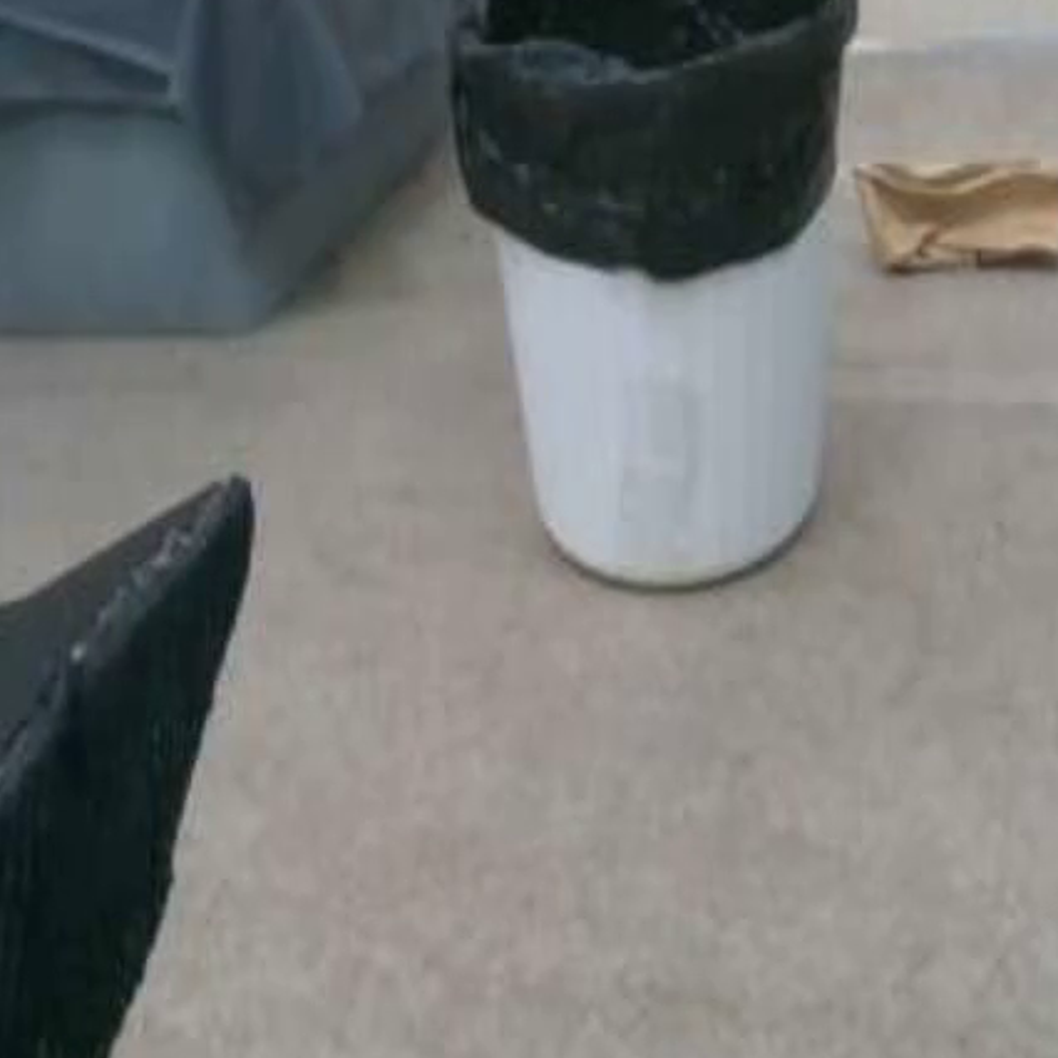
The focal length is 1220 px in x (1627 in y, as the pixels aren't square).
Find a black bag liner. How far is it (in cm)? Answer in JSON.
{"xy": [644, 78], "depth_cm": 62.0}
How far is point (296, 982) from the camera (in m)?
0.56
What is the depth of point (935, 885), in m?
0.57
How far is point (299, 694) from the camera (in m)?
0.72
